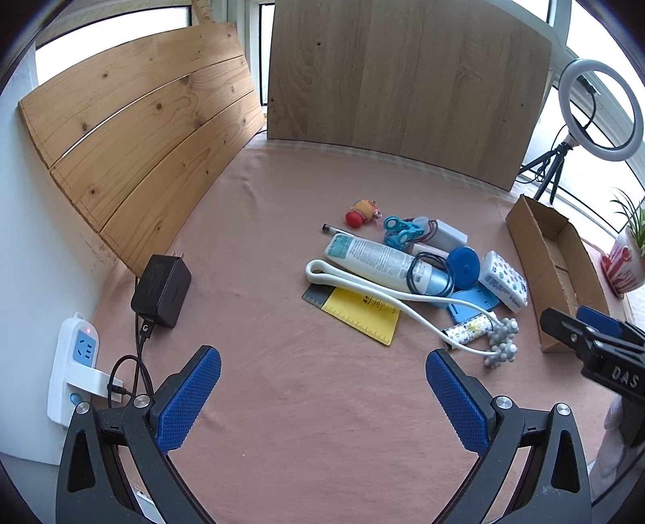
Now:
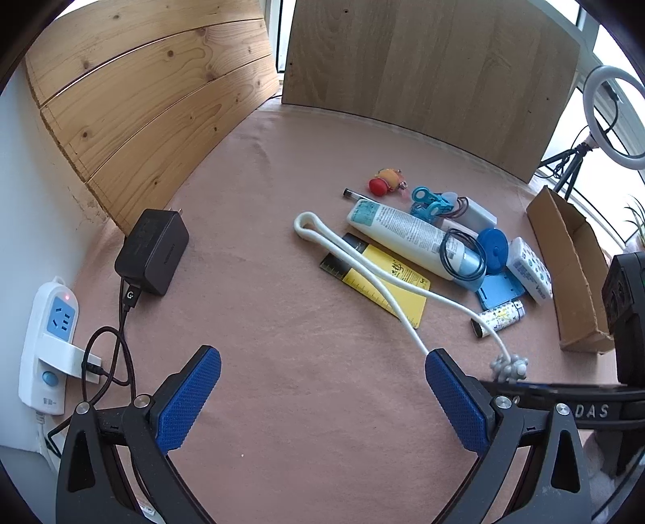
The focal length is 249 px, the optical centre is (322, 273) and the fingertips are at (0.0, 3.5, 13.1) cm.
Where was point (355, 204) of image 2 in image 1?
[332, 238]
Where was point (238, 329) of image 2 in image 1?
[236, 354]
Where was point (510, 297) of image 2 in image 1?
[484, 309]
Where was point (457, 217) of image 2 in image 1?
[428, 240]
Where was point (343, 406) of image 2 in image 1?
[324, 413]
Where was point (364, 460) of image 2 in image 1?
[345, 459]
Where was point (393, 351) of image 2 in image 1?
[366, 366]
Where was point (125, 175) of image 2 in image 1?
[132, 225]
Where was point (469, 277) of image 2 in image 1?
[437, 296]
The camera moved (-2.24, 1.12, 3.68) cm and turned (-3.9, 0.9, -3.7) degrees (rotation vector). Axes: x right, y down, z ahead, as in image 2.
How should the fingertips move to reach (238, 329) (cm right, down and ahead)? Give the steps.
In image 1: (236, 354)
Lens distortion: small
Without the rotation = (236, 354) rotated by (3.9, -0.9, 3.7) degrees = (229, 330)
Disparity in x = 229 - 238 = -9 px, too small to triangulate
Depth ≈ 17.3 cm
Right of the camera ≈ -6.3 cm
Down from the camera ≈ 4.2 cm
From the fingertips = (right, down, depth) - fingertips = (-6.3, 4.2, 17.3) - (0.0, 3.5, 13.1) = (-6.3, 0.7, 4.2) cm
Would closing now pinch that exact spot? no
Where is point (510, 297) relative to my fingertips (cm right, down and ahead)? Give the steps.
In image 1: (484, 309)
Lens distortion: too large to triangulate
Depth ≈ 20.9 cm
Right of the camera ≈ 20.1 cm
Down from the camera ≈ 2.5 cm
From the fingertips = (right, down, depth) - fingertips = (20.1, 2.5, 20.9) - (0.0, 3.5, 13.1) = (20.1, -1.0, 7.8) cm
Would closing now pinch that exact spot? no
